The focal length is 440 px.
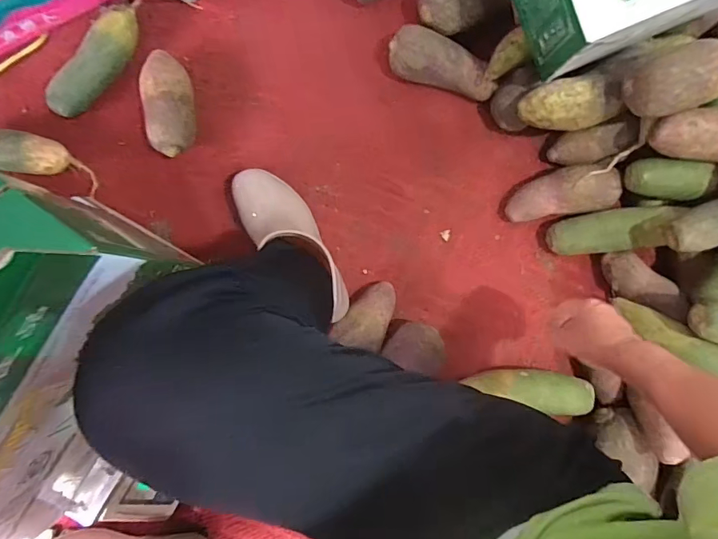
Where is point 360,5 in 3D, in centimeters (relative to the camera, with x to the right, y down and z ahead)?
(0.2, -40.8, 69.3)

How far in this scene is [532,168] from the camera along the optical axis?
0.693m

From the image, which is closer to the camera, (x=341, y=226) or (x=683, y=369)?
(x=683, y=369)

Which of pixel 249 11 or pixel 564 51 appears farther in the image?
pixel 249 11

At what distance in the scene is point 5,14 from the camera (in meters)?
0.611

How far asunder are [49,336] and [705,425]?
482 mm

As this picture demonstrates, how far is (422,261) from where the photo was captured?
0.690 m

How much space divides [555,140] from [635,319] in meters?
0.286

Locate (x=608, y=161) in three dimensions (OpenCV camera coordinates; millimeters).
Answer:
(362, -157, 638)

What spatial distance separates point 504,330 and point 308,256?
36.9cm

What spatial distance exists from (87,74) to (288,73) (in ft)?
0.894

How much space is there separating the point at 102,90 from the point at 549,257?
70.1cm

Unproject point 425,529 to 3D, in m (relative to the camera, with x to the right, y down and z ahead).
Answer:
(0.050, 0.193, 0.326)

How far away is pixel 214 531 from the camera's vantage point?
64.0cm

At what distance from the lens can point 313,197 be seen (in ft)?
2.212

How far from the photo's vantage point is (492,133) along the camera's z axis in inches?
26.61

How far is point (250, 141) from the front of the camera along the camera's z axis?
0.680 metres

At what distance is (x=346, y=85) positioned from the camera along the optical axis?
0.700 metres

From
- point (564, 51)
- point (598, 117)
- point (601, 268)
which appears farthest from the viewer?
point (601, 268)

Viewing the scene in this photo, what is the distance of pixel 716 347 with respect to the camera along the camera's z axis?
21.94 inches

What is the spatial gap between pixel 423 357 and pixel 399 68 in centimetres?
42.0

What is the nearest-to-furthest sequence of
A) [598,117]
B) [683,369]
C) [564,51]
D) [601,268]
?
1. [683,369]
2. [564,51]
3. [598,117]
4. [601,268]

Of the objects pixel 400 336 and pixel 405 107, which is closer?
pixel 400 336
